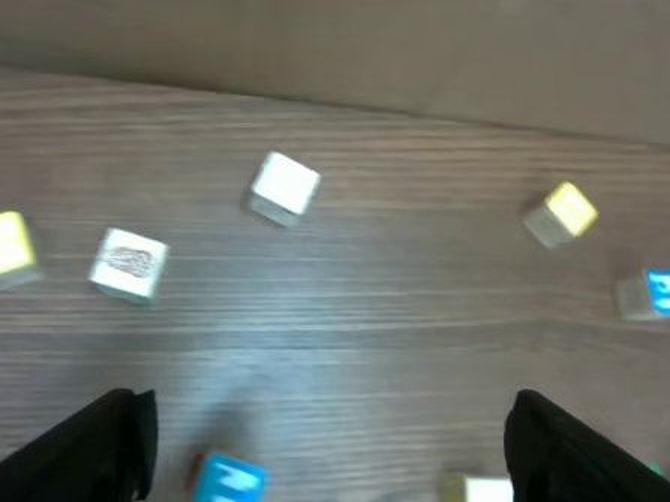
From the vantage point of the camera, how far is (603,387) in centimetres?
35.2

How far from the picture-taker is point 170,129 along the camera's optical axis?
31.5cm

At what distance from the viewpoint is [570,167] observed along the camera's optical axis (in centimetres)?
40.5

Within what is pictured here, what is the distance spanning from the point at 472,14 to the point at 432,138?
0.11 m

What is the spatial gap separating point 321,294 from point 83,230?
150 mm

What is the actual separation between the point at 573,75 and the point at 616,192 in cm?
12.6

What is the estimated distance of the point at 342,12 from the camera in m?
0.27

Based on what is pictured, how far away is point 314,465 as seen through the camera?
0.28 m

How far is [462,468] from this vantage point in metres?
0.31

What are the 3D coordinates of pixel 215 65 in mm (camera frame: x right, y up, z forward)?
(-79, 122, 315)

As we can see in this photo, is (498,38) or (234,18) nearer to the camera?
(234,18)

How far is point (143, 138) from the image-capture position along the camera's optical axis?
12.13 inches

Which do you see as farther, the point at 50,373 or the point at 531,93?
the point at 531,93

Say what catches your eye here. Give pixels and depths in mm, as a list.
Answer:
- blue cube (225, 483): 238 mm

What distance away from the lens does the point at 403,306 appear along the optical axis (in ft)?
1.07

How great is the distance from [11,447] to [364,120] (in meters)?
0.30

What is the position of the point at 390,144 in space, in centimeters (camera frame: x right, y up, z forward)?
(4.1, 7.9, 36.2)

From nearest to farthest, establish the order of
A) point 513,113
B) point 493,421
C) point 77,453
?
1. point 77,453
2. point 493,421
3. point 513,113
